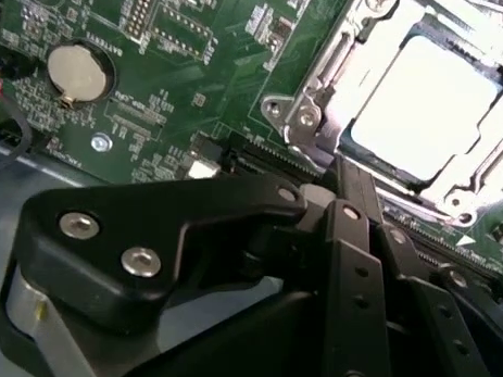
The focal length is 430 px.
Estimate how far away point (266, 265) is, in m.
0.111
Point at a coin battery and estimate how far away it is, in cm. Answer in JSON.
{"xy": [77, 73], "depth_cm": 15.1}
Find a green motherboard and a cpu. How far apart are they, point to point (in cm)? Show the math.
Green motherboard: at (164, 19), depth ≈ 14.8 cm
Cpu: at (425, 105), depth ≈ 15.5 cm
Offset in the image plane ≈ 9.6 cm
Depth offset = 15.5 - 14.8 = 0.7 cm
Total distance = √(offset in the image plane² + depth offset²) = √(9.6² + 0.7²) = 9.6 cm
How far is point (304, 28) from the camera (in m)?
0.150
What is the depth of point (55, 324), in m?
0.071
